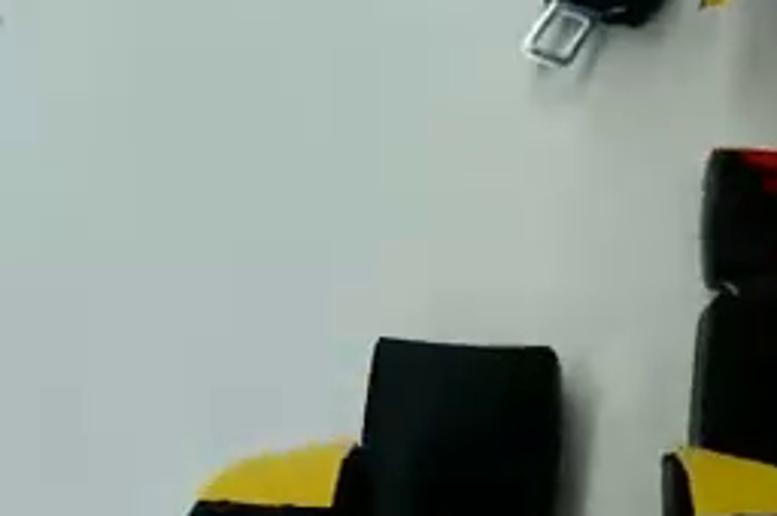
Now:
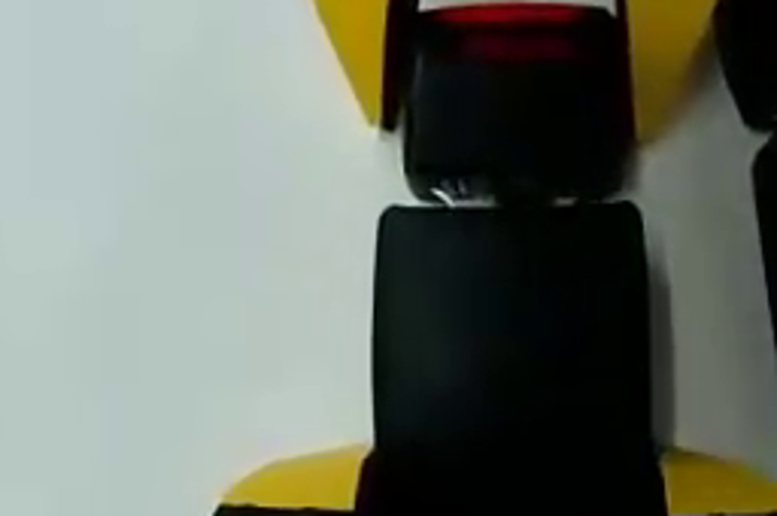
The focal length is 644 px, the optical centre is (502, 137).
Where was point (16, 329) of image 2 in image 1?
[115, 344]
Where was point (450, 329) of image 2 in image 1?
[434, 406]
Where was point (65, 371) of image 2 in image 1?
[149, 384]
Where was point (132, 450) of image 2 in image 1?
[190, 451]
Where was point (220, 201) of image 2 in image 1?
[294, 282]
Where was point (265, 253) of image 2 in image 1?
[321, 327]
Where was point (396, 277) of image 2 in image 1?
[404, 364]
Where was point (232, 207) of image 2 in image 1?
[302, 288]
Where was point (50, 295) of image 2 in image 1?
[148, 325]
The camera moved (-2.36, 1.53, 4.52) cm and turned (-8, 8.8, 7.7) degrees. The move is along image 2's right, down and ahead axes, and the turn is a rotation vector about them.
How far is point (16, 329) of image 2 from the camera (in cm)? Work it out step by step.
Match in image 1: (115, 344)
Lens distortion: too large to triangulate
Depth by eye ≈ 13.8 cm
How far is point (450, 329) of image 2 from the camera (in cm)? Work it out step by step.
Match in image 1: (434, 406)
Lens distortion: too large to triangulate
Depth by eye ≈ 10.9 cm
